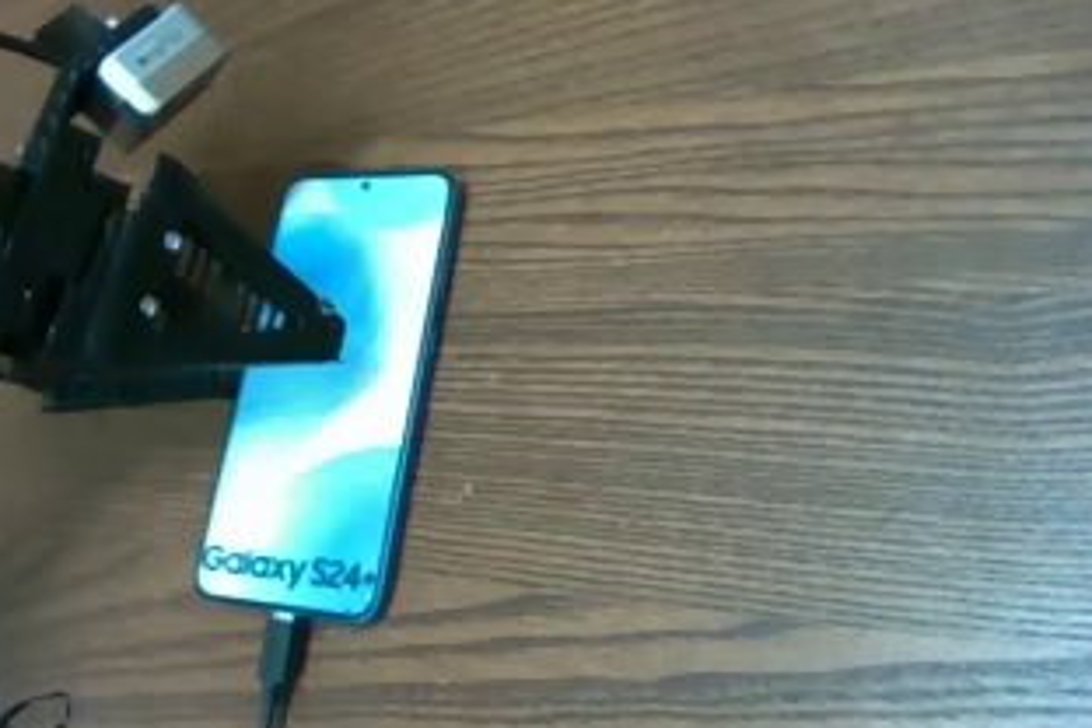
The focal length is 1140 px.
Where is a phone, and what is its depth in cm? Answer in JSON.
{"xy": [327, 425], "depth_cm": 39.7}
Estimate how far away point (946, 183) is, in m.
0.323
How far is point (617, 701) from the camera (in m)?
0.320
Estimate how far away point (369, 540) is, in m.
0.371
